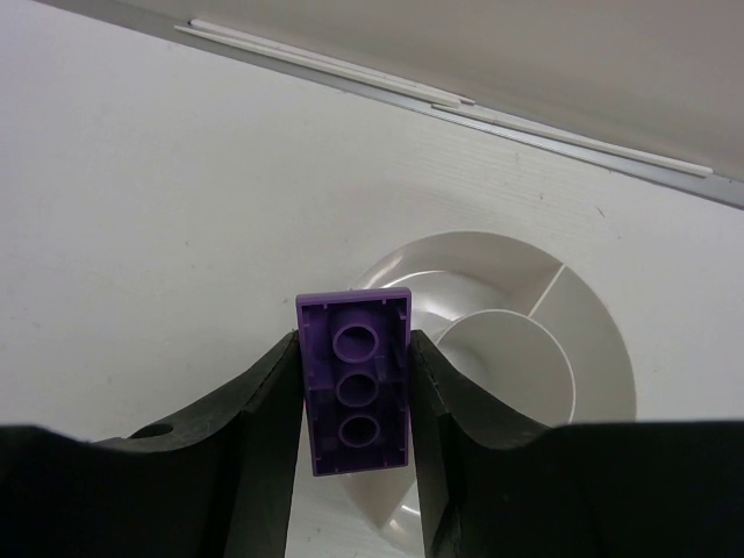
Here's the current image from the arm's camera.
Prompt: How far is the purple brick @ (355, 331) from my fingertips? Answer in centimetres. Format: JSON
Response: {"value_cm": 1.6}

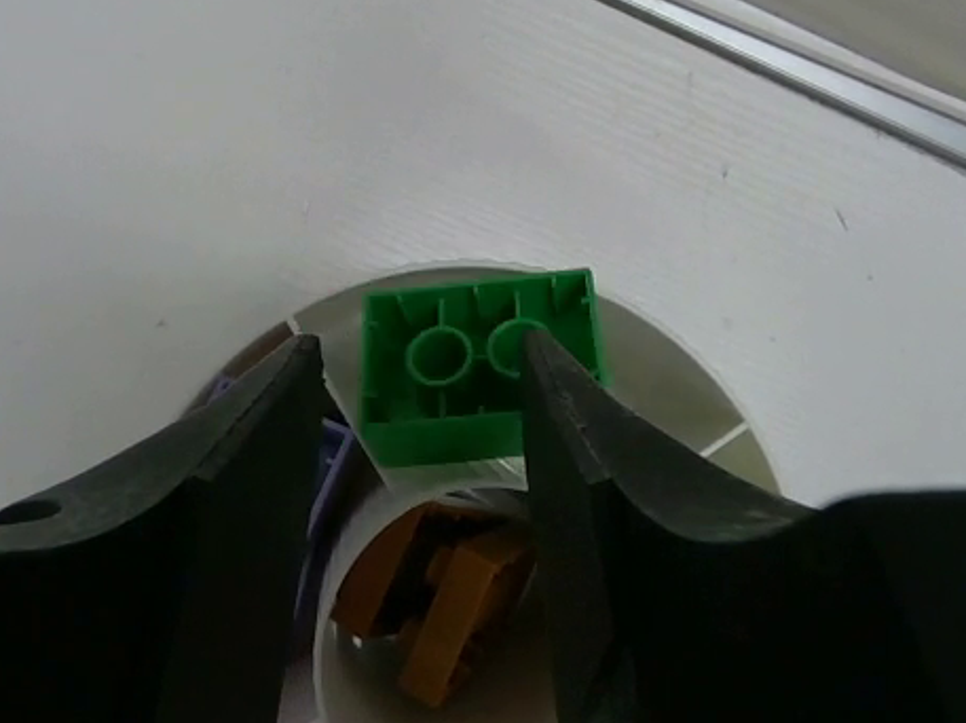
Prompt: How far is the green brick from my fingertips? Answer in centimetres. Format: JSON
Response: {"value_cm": 0.6}

